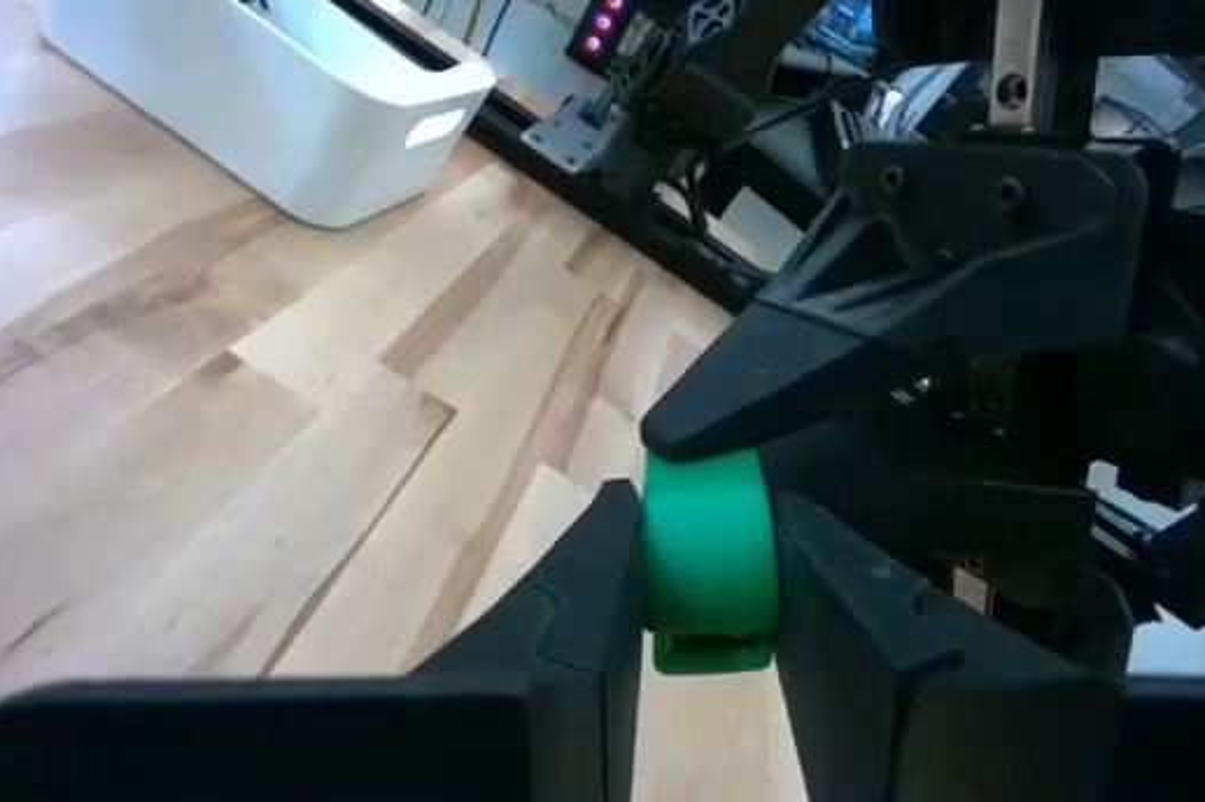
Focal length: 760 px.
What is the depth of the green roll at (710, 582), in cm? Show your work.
Physical size ≈ 2.9 cm
Edge pixels: (704, 460), (716, 672)
Size in pixels = √((716 - 704)² + (672 - 460)²) = 212 px
Depth = focal length × physical size / size in pixels = 760 × 2.9 / 212 = 10.4 cm
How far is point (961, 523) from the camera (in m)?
0.14
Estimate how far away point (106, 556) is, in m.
0.22
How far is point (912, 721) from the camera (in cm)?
6.1
